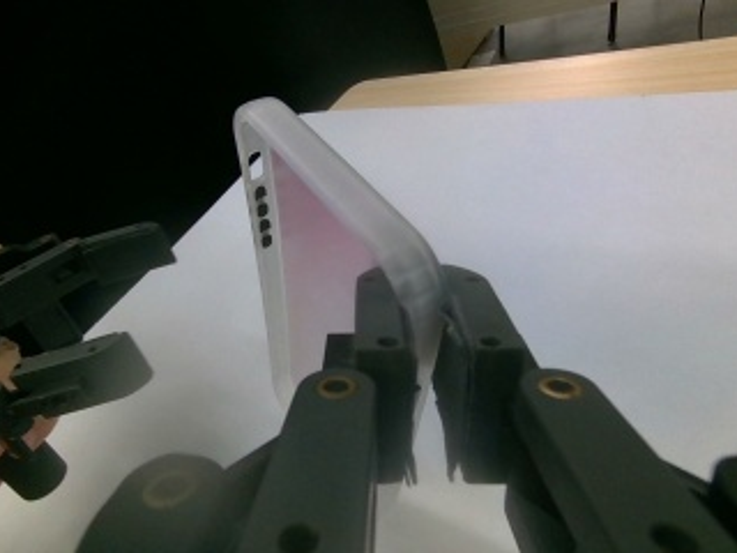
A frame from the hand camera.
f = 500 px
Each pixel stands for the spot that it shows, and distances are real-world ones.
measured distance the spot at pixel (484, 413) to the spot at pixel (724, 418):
17.8 centimeters.
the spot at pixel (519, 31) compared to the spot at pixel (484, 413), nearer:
The spot at pixel (484, 413).
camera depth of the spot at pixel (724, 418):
19.7 centimeters.
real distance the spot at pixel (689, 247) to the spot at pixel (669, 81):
19.6 centimeters.
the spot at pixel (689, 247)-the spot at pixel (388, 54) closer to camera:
The spot at pixel (689, 247).
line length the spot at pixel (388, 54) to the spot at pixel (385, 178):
98.9 centimeters.
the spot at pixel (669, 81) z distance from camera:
37.9 centimeters.
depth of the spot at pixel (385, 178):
42.9 centimeters.
